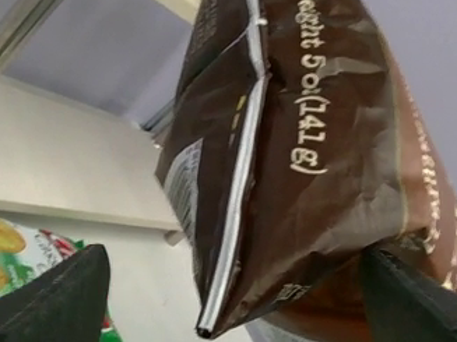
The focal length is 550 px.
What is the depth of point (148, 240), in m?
0.847
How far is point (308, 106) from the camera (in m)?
0.146
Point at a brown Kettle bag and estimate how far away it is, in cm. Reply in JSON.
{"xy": [301, 164], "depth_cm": 13.9}
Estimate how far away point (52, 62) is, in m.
0.883
